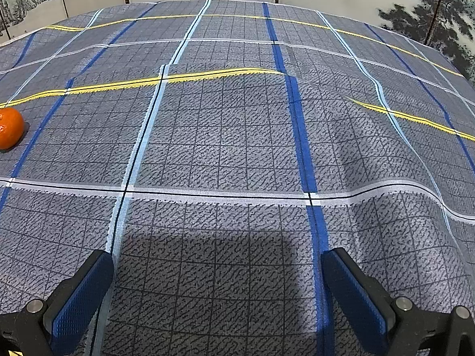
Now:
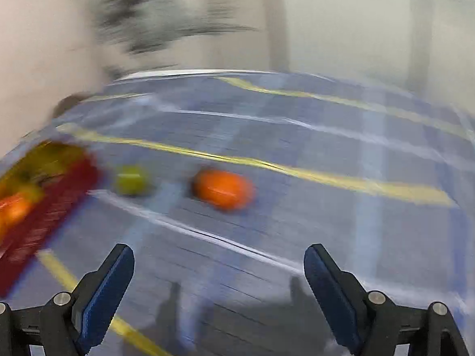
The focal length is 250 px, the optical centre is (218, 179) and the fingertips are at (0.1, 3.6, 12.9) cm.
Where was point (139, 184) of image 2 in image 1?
out of view
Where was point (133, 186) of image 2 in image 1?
out of view
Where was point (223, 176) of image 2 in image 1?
out of view
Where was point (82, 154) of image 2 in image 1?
out of view
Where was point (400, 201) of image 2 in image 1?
[202, 87]
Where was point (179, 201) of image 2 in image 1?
out of view
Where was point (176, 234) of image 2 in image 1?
out of view
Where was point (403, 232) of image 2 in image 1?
[204, 120]
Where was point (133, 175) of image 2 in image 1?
out of view
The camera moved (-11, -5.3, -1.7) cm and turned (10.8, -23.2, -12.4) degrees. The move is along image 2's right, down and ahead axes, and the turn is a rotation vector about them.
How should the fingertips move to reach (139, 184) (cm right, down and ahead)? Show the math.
Same point in image 1: out of view, so can't triangulate
Depth by eye ≈ 27.5 cm
Right of the camera ≈ -9.1 cm
Down from the camera ≈ 0.5 cm
From the fingertips = (right, down, depth) − fingertips = (-9.1, 0.5, 27.5) − (0.1, 3.6, 12.9) = (-9.2, -3.1, 14.6) cm
Between the fingers? no
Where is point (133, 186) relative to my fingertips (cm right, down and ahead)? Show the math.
Same point in image 1: out of view, so can't triangulate
Depth by eye ≈ 27.3 cm
Right of the camera ≈ -9.7 cm
Down from the camera ≈ 0.9 cm
From the fingertips = (right, down, depth) − fingertips = (-9.7, 0.9, 27.3) − (0.1, 3.6, 12.9) = (-9.8, -2.7, 14.4) cm
Between the fingers? no
